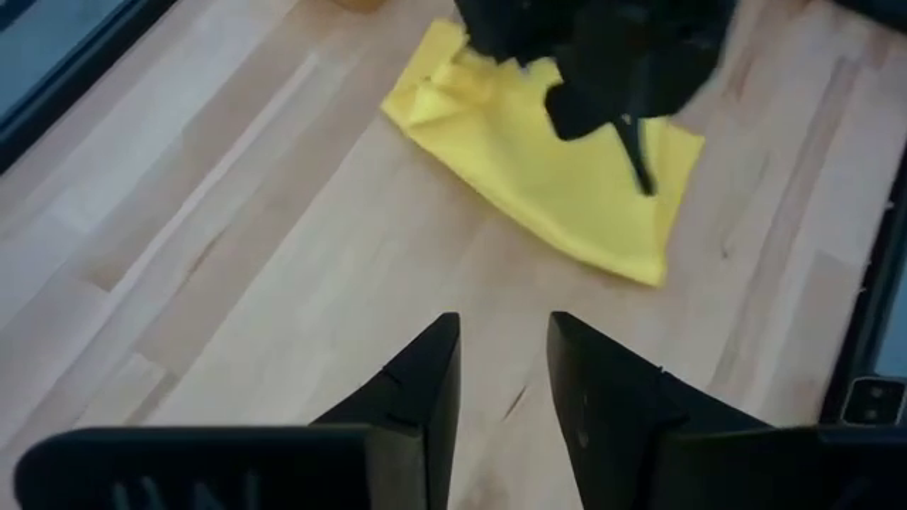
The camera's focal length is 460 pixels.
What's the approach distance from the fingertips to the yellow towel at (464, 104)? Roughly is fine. 14 in.
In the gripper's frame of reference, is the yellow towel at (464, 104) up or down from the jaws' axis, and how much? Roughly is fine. Up: 2 in.
